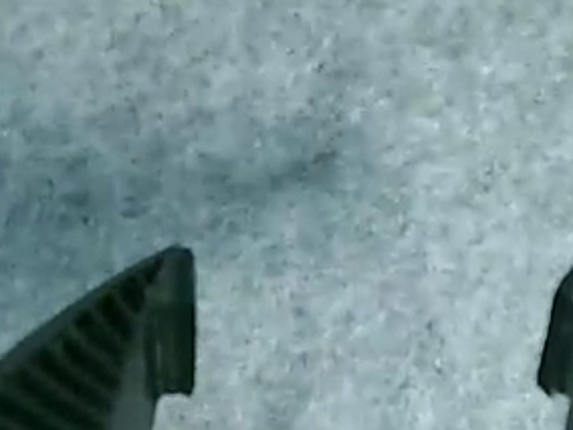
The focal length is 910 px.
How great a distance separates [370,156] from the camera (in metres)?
0.159

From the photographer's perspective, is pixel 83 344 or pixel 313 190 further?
pixel 313 190

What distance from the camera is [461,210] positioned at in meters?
0.162

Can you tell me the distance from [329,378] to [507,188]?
4.6cm

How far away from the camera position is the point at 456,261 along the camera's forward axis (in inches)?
6.40

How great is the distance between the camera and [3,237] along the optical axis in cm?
15.4

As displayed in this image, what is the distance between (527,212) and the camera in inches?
6.45

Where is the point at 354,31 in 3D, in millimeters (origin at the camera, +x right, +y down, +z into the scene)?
(12, -32, 156)

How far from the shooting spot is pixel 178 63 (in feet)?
0.504

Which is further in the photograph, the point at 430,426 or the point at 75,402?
the point at 430,426

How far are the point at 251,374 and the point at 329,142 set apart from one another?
0.139ft

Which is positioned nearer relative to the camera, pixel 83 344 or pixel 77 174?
pixel 83 344

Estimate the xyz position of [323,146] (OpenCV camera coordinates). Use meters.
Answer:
(0.007, -0.012, 0.158)

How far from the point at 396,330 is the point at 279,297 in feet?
0.070

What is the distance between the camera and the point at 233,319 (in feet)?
0.525

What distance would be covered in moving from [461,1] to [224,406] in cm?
8.2

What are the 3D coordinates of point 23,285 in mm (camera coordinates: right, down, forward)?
(-44, 12, 155)

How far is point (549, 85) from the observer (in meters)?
0.162

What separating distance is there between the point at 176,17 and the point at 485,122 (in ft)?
0.188

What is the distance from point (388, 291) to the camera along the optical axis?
0.532ft

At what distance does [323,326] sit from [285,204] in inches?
0.88
